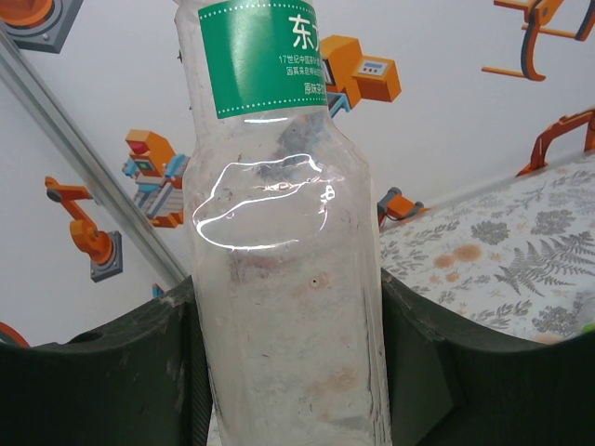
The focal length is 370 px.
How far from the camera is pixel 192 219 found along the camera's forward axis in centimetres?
9.6

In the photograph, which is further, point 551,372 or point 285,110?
point 285,110

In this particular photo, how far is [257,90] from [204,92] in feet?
0.051

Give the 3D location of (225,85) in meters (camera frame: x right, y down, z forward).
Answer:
(-0.018, -0.035, 0.093)

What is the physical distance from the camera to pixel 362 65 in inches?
23.27

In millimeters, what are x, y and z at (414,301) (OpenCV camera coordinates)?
(33, 21, 99)

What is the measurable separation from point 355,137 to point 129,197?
0.429 meters

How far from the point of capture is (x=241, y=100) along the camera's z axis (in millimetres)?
92

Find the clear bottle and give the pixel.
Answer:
(280,308)

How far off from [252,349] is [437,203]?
72.3cm

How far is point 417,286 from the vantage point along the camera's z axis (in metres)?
0.584

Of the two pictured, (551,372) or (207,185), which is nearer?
(551,372)

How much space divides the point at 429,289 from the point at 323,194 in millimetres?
533

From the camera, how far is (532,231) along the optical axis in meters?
0.583

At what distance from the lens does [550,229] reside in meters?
0.574

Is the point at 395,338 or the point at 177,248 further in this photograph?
the point at 177,248

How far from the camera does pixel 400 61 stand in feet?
1.945

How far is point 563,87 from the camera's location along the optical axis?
641 mm
